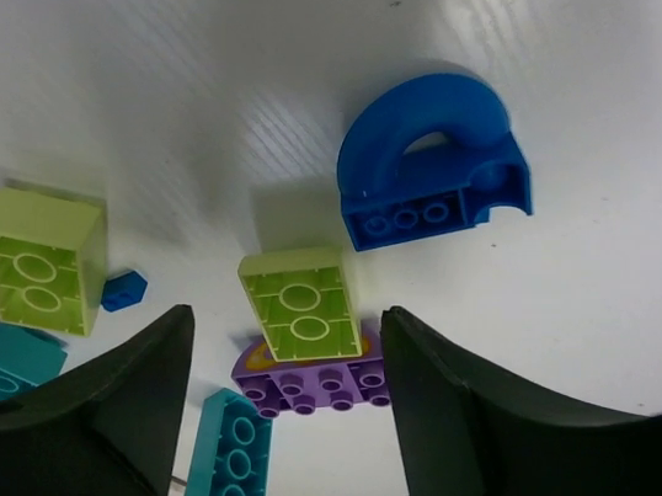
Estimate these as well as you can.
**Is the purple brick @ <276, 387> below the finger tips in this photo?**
yep

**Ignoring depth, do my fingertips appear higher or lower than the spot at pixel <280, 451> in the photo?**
higher

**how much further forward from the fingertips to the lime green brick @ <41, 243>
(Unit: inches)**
0.5

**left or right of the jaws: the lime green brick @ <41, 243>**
left

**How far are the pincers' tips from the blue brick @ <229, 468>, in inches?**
4.2

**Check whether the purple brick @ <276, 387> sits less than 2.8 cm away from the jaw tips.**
nope

